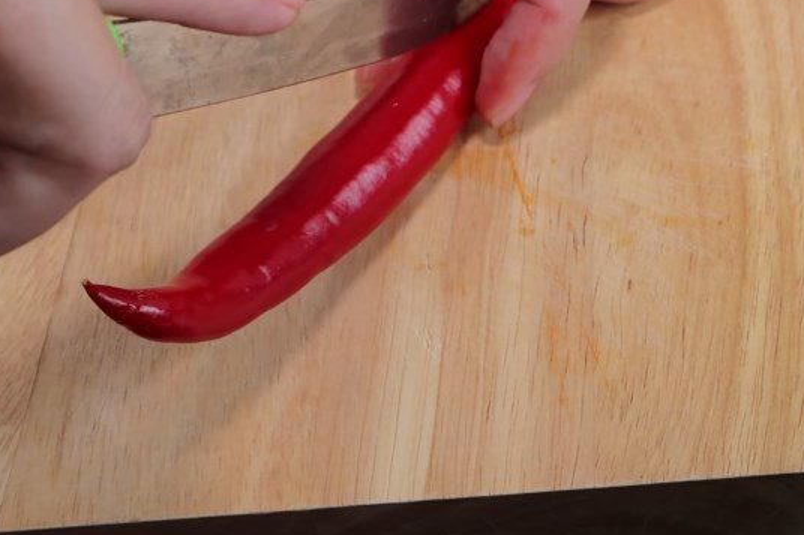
the red chili pepper width across (metres): 0.018
direct distance the red chili pepper at (323,195)–the knife at (303,42) (metres): 0.029
the knife depth from viewpoint (metres): 0.417
